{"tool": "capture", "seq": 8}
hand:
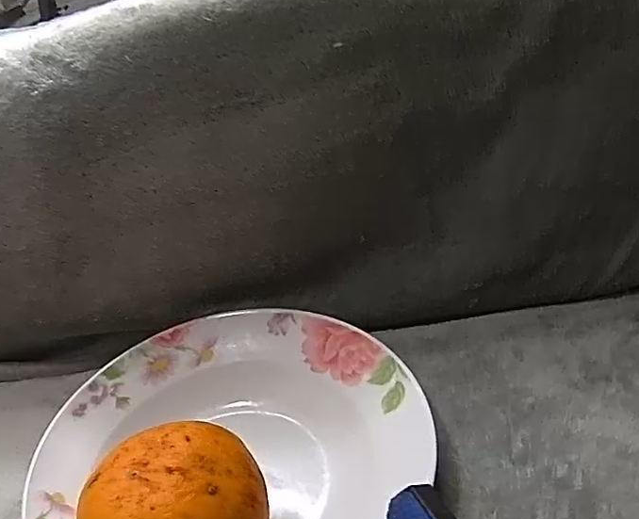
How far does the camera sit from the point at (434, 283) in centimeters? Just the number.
30.5

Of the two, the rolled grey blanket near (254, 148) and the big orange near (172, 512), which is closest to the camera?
big orange

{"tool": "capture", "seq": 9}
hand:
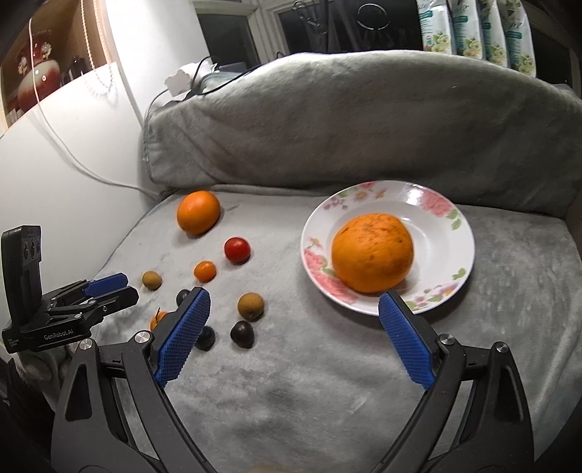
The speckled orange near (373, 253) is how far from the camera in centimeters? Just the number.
15.8

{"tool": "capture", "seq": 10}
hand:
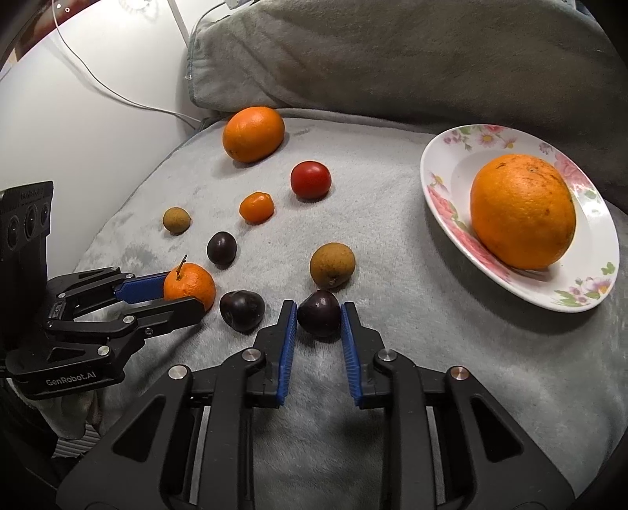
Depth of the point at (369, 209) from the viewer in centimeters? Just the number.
17.3

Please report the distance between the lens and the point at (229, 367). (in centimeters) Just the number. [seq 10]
6.9

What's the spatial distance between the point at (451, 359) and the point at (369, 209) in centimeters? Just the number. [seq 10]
11.6

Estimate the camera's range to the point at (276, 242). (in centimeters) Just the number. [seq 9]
27.7

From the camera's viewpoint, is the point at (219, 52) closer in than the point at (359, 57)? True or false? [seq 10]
False

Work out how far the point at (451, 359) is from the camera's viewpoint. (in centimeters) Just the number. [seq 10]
9.9

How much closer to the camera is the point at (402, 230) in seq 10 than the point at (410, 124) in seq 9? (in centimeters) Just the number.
5.2

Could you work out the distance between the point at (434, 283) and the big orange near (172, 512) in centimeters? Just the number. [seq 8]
18.5

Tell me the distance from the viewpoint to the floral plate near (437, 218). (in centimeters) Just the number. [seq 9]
21.2

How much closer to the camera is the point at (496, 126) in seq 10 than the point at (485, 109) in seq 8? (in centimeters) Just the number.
10.1

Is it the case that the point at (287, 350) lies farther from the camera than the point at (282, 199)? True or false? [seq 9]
False

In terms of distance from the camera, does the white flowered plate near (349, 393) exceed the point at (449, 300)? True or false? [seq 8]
False

